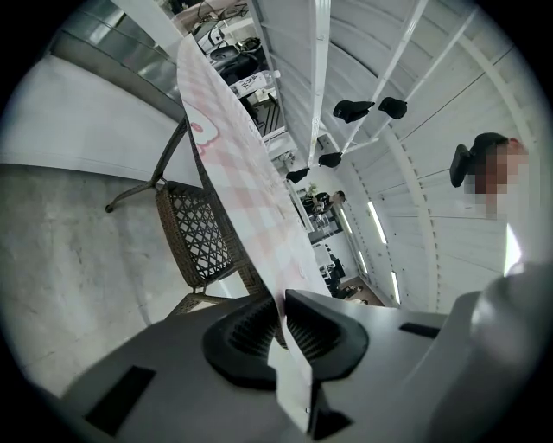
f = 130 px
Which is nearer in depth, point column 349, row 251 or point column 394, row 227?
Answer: point column 394, row 227
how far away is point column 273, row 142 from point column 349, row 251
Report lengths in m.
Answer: 5.11
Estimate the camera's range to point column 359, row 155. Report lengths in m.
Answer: 2.91
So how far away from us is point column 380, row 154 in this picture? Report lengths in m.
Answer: 2.19
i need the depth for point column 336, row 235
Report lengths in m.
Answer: 4.98
